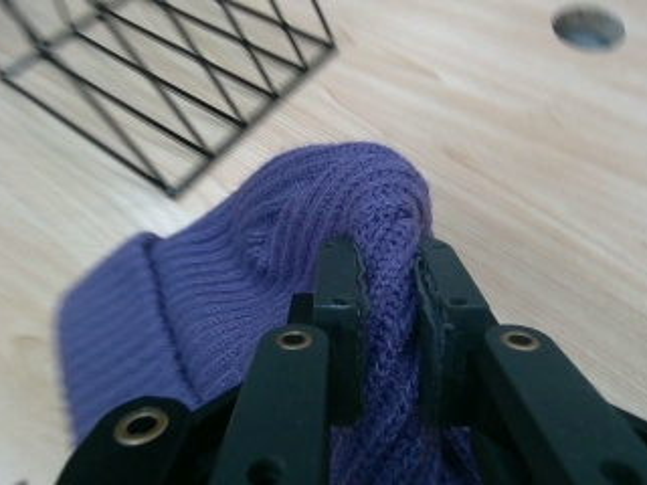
Question: For the log: distance between the knit at (342, 203) and pixel (627, 128)? Answer in centimeters.
Answer: Approximately 22.6 centimetres.

Question: camera distance: pixel (627, 128) less than the knit at (342, 203)?
Answer: No.

Question: From the camera, how far is pixel (371, 380)? Answer in centimeters.
Answer: Approximately 8.9 centimetres.

Question: How far is it from pixel (371, 380) over to pixel (389, 287)? Answer in centimeters.
Answer: Approximately 2.0 centimetres.

Question: For the log: distance between pixel (316, 31) and pixel (474, 188)? Answer in centimeters.
Answer: Approximately 17.6 centimetres.

Question: Give an estimate of the distance between pixel (512, 110) and pixel (565, 304). Answer in centimeters.
Answer: Approximately 13.1 centimetres.

Question: Give me the range from the camera to pixel (565, 304). Answer in centimeters.
Answer: Approximately 20.8 centimetres.

